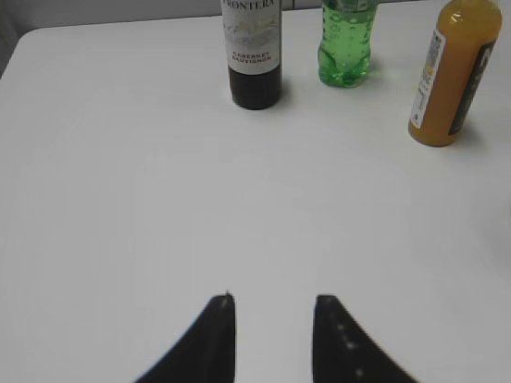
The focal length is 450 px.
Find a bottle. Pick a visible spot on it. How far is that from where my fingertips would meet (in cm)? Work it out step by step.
Where the fingertips would meet: pixel (273, 331), depth: about 12.0 cm
Bottle: pixel (453, 73), depth: about 42.2 cm
Forward = object depth - fingertip depth = 42.2 - 12.0 = 30.2 cm
Right of the fingertips: about 17.0 cm
Down from the fingertips: about -15.7 cm
Straight-line distance = sqrt(forward^2 + right^2 + down^2) = sqrt(30.2^2 + 17.0^2 + (-15.7)^2) = 38.0 cm
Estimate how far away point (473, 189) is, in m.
0.443
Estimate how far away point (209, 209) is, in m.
0.449
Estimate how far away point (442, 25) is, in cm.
40.6
